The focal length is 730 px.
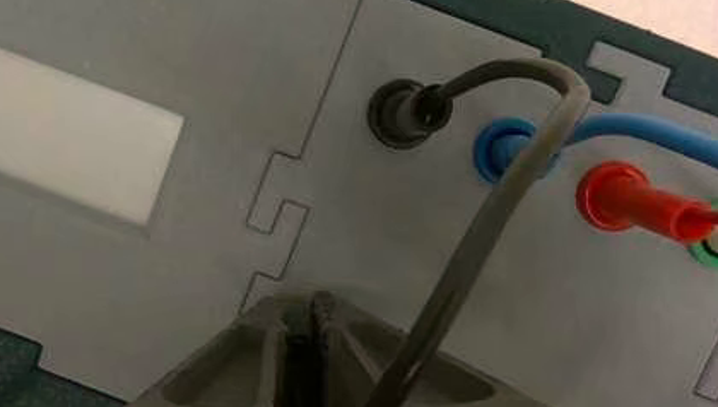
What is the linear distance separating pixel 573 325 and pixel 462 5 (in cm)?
6.9

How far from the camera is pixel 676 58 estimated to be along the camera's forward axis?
0.493ft

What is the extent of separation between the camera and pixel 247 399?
0.09 m

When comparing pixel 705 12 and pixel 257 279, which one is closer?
pixel 257 279

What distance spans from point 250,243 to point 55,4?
0.06 m

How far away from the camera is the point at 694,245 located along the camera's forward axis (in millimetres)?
156

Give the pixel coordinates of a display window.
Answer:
(55, 127)

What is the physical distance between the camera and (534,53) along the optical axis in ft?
0.48

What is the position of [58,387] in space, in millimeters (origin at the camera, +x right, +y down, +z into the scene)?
(-64, 39, 147)

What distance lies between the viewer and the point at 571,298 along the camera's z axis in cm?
15.7

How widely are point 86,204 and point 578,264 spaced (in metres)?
0.10

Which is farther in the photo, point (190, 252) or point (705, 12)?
point (705, 12)

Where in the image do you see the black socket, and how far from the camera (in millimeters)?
(404, 112), 142 millimeters

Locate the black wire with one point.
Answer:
(493, 197)

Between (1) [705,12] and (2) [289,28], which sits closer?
(2) [289,28]

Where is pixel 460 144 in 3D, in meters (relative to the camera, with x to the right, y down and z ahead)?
(0.020, -0.012, 0.149)

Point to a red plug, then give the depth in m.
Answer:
(621, 197), 0.145 m

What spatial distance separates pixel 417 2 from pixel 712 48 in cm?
13.9

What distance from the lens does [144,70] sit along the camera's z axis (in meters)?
0.14

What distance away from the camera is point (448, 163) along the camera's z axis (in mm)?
149

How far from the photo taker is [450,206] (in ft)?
0.49
